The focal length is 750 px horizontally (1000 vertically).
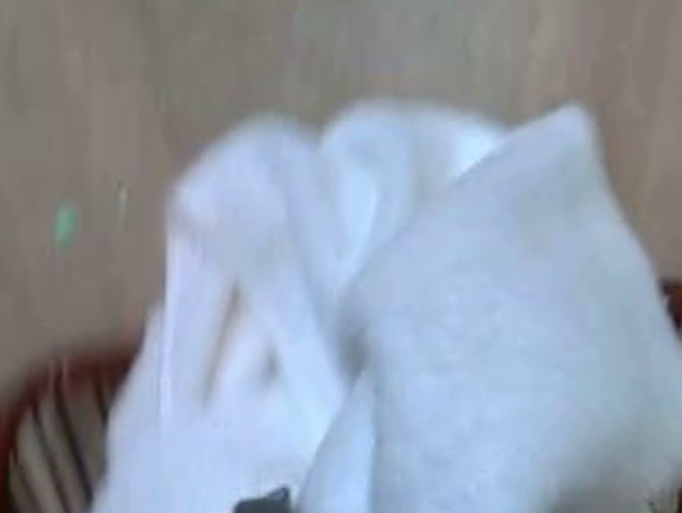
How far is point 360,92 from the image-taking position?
38.6 cm

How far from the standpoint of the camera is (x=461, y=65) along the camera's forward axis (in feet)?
1.242

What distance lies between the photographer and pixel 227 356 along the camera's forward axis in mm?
373

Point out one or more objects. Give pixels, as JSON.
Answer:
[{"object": "towel", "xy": [472, 360]}]

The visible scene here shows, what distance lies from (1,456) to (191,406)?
113mm

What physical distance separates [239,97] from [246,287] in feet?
0.246

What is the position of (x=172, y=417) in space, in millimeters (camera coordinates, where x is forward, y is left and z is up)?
(366, 84, -60)

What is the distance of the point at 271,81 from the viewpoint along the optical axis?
383 mm

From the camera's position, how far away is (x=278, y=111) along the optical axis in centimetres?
39.1

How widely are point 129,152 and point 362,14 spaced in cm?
13.7

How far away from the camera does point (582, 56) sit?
0.376m

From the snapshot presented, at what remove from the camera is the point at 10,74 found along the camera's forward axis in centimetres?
38.0

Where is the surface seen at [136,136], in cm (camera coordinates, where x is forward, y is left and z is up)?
(39.7, 11.0, 4.8)

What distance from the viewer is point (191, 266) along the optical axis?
0.372 metres

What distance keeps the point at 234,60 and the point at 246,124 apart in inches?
1.09
